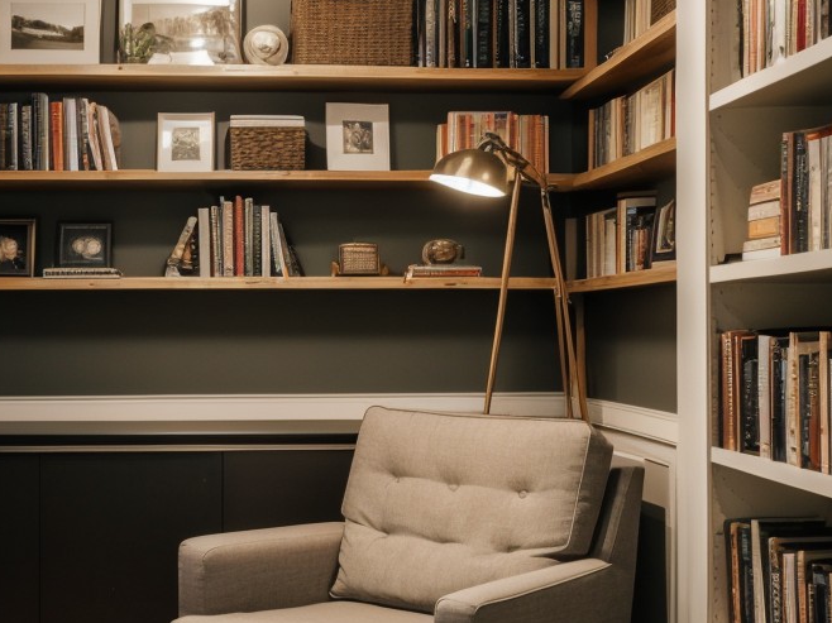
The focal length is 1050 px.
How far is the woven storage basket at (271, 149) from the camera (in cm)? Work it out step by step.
Endpoints: (226, 149), (306, 149)
Real span ≈ 25.8 cm
Span in the image = 306 − 226 = 80 px
Distance = focal length × real span ÷ span in the image = 1050 × 25.8 ÷ 80 = 338.6 cm
